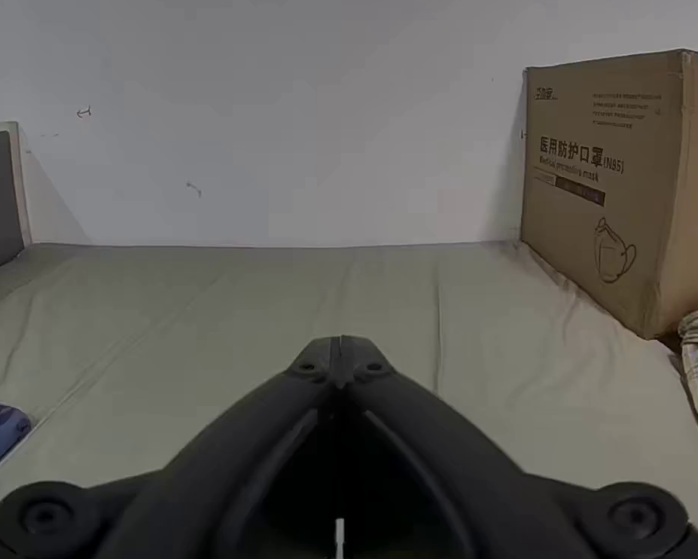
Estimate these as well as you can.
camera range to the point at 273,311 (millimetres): 815
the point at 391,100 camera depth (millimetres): 1024
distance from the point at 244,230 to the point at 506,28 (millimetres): 908
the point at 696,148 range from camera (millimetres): 525
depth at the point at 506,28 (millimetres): 951
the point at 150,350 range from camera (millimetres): 661
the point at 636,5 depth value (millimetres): 907
